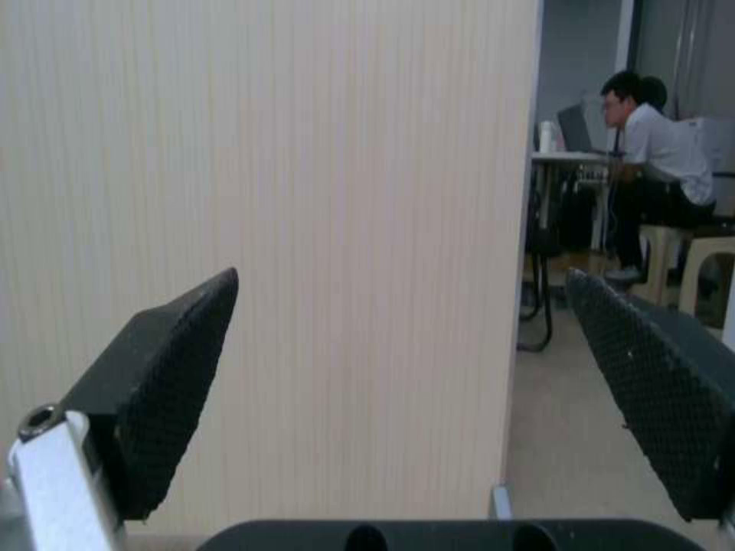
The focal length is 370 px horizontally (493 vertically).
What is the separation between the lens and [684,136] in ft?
6.96

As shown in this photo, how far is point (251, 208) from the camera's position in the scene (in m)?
0.65

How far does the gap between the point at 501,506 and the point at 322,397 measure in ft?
1.31

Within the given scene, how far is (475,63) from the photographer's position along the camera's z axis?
0.60 metres

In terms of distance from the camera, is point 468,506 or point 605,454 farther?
point 605,454

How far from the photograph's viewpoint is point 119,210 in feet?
2.12

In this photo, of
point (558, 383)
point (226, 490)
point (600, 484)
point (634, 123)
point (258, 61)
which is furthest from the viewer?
point (634, 123)

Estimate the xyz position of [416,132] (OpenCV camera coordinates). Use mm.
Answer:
(78, -177, 619)

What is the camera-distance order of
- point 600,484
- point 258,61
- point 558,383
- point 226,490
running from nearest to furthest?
point 258,61, point 226,490, point 600,484, point 558,383

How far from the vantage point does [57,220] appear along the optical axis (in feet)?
2.14

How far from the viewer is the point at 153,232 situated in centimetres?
65.5

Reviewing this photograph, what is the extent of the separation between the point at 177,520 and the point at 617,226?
273.8 cm

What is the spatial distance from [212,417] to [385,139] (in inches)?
20.26

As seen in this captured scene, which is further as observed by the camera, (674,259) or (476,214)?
(674,259)

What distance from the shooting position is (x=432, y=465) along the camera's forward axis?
29.41 inches

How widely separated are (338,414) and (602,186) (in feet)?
8.78

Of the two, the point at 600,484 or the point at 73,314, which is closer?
the point at 73,314

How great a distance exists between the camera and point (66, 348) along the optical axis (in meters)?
0.70

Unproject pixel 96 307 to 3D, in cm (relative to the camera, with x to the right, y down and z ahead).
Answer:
(-50.1, 4.3, 68.3)

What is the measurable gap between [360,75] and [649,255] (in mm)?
2447

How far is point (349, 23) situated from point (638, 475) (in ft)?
3.74

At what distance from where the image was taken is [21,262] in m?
0.67

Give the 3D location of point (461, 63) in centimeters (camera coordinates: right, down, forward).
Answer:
(14.8, -25.4, 59.8)
